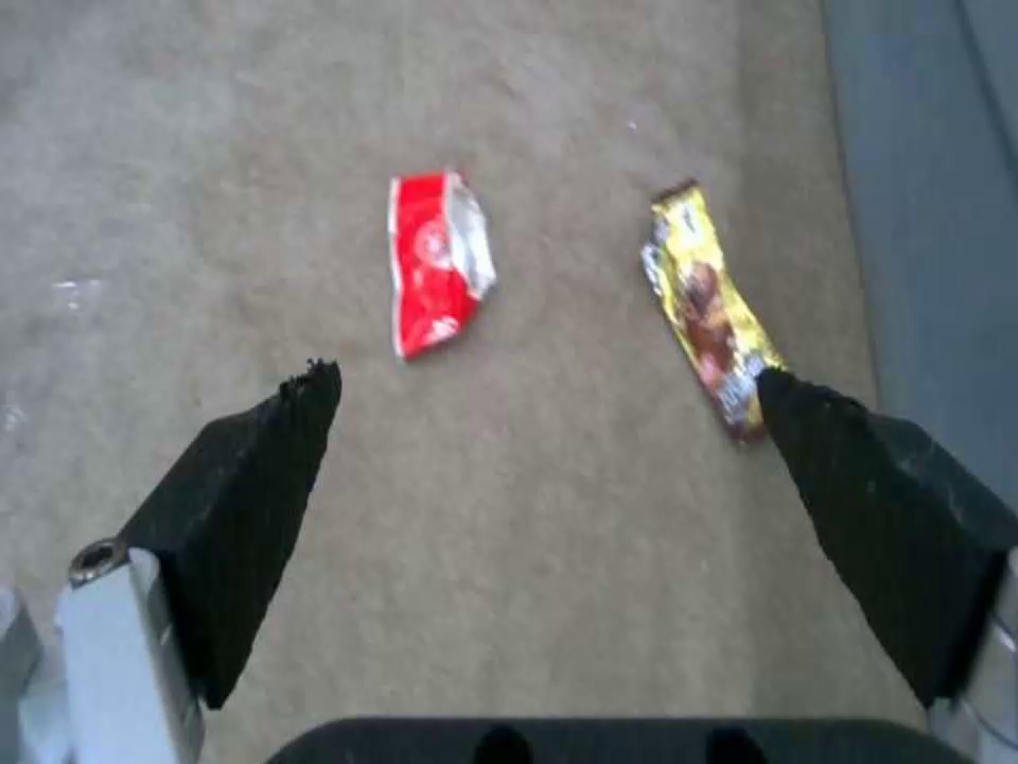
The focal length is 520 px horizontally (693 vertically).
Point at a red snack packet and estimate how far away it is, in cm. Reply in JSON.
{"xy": [435, 260], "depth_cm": 47.9}
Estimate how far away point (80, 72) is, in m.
0.607
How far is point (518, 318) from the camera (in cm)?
49.9
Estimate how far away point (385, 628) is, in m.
0.382
